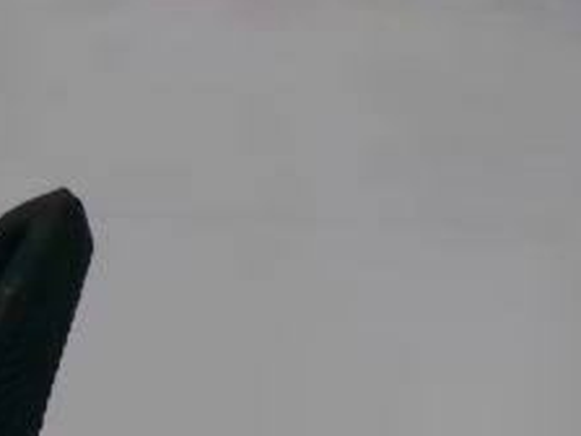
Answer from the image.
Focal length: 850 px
How far does point [130, 253] lie from the point of view of this shot? Report lengths in centimeters. Digits only. Answer: 32.1
Find the depth of point [403, 323]. Report lengths in centimeters. Digits only. Answer: 29.5
What's the camera depth reading for point [40, 169]? Report lengths in centimeters. Digits only. Answer: 35.8
Give an estimate of the distance between point [40, 169] and point [130, 253]. Report lengths in centimeters. Digits only. Answer: 6.6
What distance separates point [421, 35] from the camera? Report lengths in centimeters. Digits only. Answer: 44.3
Given 20 centimeters, is point [320, 76] nearer the camera than that? True or false? Answer: False
